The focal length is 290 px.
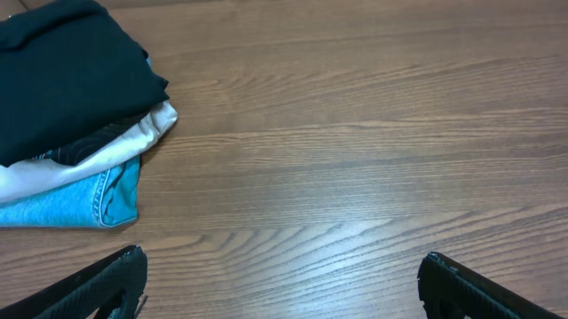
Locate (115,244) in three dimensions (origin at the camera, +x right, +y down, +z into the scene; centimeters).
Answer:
(-22.0, 10.9, 37.1)

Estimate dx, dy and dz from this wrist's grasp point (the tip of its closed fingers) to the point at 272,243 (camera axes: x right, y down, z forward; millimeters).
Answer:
(-15, 72, 273)

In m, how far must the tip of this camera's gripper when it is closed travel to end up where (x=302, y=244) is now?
0.28

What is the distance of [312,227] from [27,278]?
0.36m

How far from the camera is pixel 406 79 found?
50.9 centimetres

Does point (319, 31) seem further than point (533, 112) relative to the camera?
Yes

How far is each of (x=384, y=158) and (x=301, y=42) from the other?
0.29 m

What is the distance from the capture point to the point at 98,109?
1.115ft

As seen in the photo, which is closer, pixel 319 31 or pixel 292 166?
pixel 292 166

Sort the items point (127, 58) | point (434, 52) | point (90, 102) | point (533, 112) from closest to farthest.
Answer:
point (90, 102)
point (127, 58)
point (533, 112)
point (434, 52)

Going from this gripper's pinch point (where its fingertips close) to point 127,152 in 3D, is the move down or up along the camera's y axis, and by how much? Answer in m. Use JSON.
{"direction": "up", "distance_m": 0.044}

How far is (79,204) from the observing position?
36.0 centimetres

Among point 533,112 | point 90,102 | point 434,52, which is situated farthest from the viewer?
point 434,52

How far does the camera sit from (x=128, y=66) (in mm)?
363

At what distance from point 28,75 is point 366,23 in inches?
22.32

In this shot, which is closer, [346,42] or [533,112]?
[533,112]

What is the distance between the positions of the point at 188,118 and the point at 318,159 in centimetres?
22.4

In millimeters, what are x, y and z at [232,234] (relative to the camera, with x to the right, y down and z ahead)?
(-69, 96, 375)

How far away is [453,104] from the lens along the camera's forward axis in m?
0.48

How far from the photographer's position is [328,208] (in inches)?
15.35

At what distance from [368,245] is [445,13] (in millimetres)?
537

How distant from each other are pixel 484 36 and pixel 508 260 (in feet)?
1.45

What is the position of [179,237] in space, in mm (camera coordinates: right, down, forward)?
(-137, 101, 374)

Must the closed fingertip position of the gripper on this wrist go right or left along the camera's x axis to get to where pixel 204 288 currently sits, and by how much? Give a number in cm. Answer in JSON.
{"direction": "left", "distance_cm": 9.5}

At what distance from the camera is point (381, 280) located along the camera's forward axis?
0.34 m

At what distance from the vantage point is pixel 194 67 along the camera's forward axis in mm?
538

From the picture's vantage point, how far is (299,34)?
58.1cm
